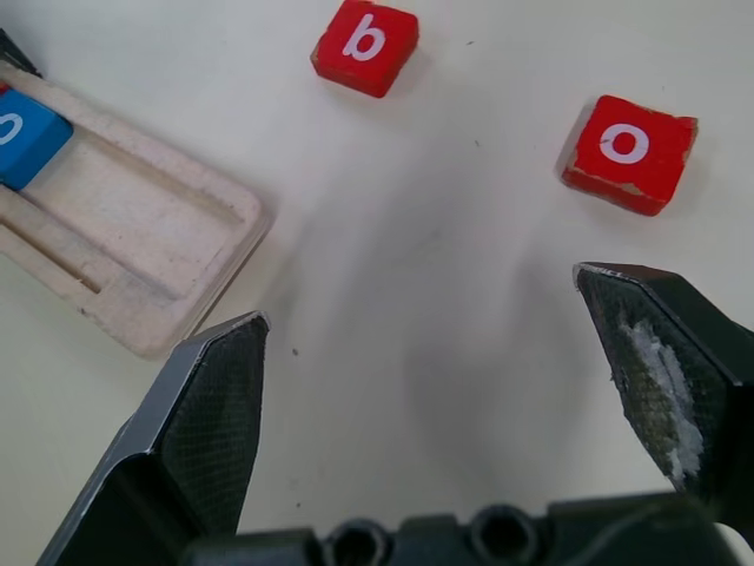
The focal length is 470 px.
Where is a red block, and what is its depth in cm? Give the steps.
Position in the image: (632, 150)
Edges: (582, 132), (682, 171)
Apparent size = sqrt((682 - 582)**2 + (171 - 132)**2) = 107 px
Physical size ~ 3.0 cm
Depth = focal length * physical size / apparent size = 470 * 3.0 / 107 = 13.2 cm
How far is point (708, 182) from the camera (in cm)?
13.5
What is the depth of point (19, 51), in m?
0.18
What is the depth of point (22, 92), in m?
0.17
